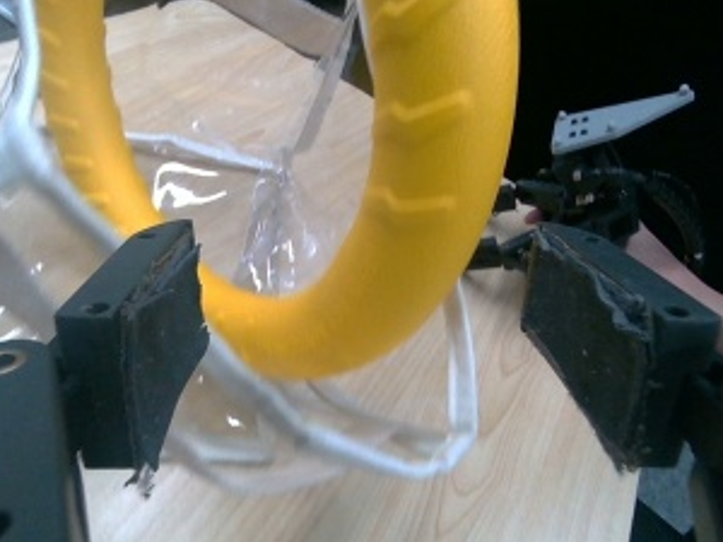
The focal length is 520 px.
Q: distance between pixel <639, 218> and pixel <251, 39>, in inches?
17.2 inches
Pixel <6, 30> or pixel <174, 46>: which one is farther away from the camera?
pixel <6, 30>
From the camera's point of view, which is nearer: pixel <413, 140> or pixel <213, 492>?
pixel <413, 140>
In this picture, how far from the camera is pixel <138, 526>, in inches?
9.4 inches
Pixel <251, 39> — depth, in inches?
22.9 inches
Looking at this photo, what's the depth of pixel <639, 218>, in inches?
16.2 inches
Any idea how far pixel <213, 492> is from pixel <413, 140>, in inches?
8.2 inches
Measure pixel <174, 46> to pixel <6, 30>, straight line. Use inches.
58.8 inches
